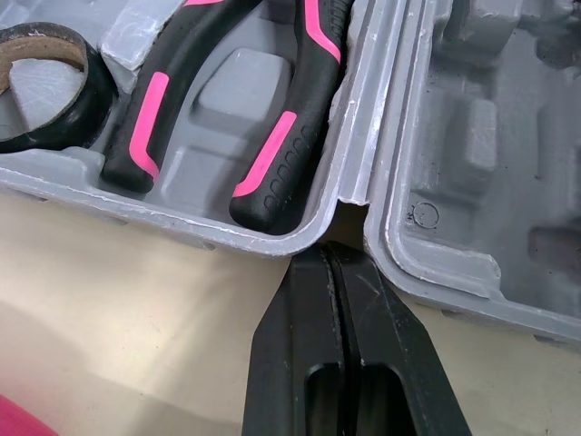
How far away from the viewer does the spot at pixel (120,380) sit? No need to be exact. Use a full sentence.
The spot at pixel (120,380) lies at roughly 8 cm from the camera.
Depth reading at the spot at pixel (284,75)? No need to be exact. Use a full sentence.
In camera coordinates, the spot at pixel (284,75) has a depth of 11 cm.
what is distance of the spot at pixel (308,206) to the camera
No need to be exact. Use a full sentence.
The distance between the camera and the spot at pixel (308,206) comes out to 9 cm.
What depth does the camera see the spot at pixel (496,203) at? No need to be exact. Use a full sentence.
Judging by eye, the spot at pixel (496,203) is 10 cm from the camera.
